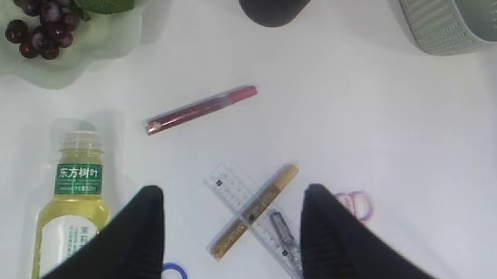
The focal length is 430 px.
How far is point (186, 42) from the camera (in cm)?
49.1
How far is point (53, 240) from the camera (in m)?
0.362
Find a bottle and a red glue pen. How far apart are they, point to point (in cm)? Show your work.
Bottle: pixel (72, 212), depth ≈ 37.2 cm
Red glue pen: pixel (200, 107), depth ≈ 46.9 cm
Offset in the image plane ≈ 13.6 cm
Depth offset = 46.9 − 37.2 = 9.7 cm
Straight-line distance = √(offset in the image plane² + depth offset²) = √(13.6² + 9.7²) = 16.7 cm
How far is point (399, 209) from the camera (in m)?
0.507
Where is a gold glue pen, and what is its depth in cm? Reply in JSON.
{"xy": [282, 180], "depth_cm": 47.2}
